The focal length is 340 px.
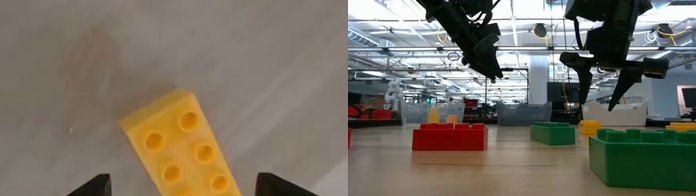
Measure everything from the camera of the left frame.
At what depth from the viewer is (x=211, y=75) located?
0.517 feet

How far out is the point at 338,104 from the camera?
0.613 ft

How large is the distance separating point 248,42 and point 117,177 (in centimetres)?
8.7

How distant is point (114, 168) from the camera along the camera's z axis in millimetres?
148

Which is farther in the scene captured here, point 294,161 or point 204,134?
point 294,161

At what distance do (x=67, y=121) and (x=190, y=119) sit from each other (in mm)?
51

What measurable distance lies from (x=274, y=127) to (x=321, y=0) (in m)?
0.07

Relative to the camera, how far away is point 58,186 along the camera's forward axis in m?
0.14

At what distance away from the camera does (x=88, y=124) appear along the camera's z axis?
0.462 ft

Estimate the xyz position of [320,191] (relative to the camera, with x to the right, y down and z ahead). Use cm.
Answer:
(8.4, 5.4, 19.3)

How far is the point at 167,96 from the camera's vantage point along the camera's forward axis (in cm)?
14.7

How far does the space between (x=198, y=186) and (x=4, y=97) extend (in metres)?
0.09

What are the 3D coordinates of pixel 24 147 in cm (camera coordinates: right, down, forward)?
(-6.2, 2.0, 13.3)

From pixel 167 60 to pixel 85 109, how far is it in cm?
4.2

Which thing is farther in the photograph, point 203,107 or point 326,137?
point 326,137

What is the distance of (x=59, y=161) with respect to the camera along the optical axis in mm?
139

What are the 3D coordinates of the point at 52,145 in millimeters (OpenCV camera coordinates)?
(-52, 20, 137)

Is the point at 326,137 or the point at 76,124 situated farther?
the point at 326,137

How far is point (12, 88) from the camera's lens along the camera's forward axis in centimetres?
12.8

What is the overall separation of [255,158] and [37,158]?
0.350 feet

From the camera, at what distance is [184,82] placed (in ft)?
0.50

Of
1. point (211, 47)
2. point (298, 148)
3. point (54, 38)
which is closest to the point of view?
point (54, 38)

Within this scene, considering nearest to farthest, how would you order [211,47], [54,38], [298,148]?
[54,38]
[211,47]
[298,148]
